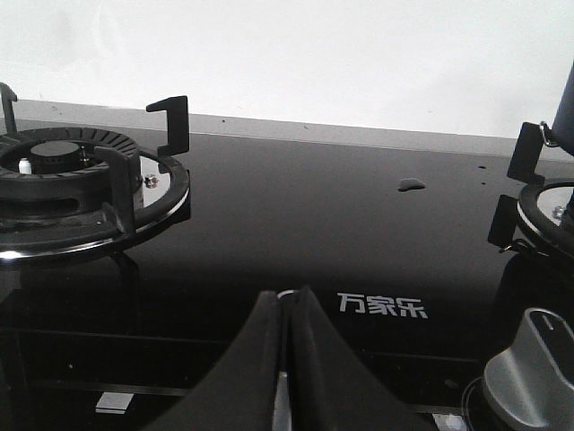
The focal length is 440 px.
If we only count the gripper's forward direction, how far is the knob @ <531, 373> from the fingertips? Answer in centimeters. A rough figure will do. roughly 4 cm
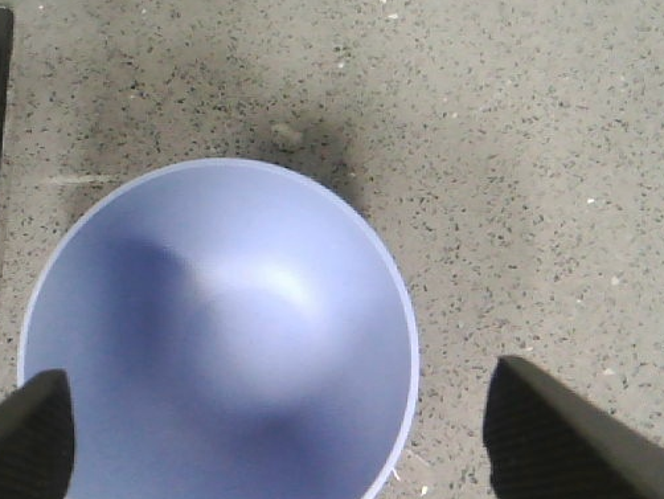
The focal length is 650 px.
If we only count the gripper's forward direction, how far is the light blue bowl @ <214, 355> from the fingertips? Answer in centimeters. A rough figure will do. roughly 17 cm
